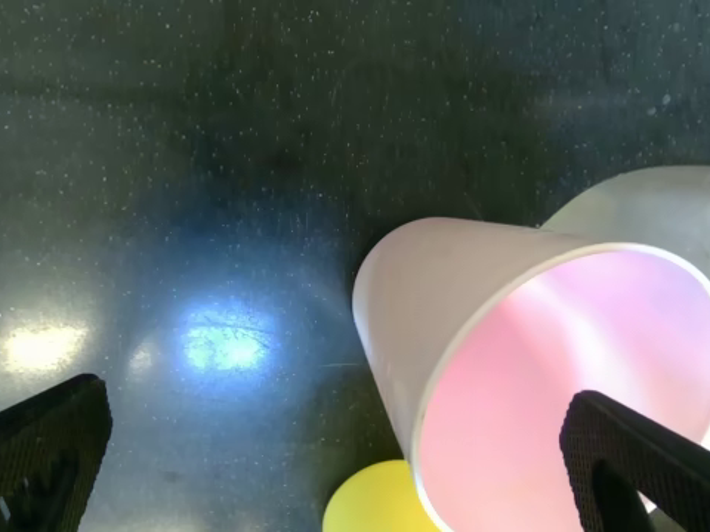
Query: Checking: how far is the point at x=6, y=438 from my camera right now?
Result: about 6.4 cm
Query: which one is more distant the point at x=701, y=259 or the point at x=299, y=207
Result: the point at x=701, y=259
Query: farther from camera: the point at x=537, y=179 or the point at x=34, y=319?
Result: the point at x=537, y=179
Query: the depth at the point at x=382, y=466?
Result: about 19.5 cm
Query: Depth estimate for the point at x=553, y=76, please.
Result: about 17.7 cm
